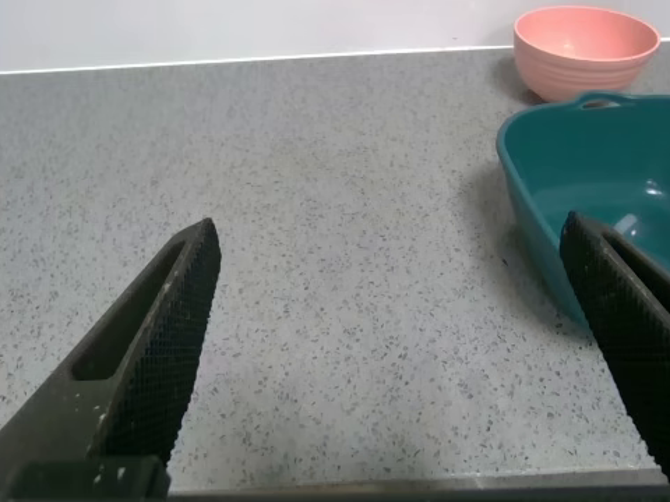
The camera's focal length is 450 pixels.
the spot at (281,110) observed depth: 52cm
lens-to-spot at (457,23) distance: 59cm
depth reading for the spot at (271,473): 24cm
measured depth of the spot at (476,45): 61cm
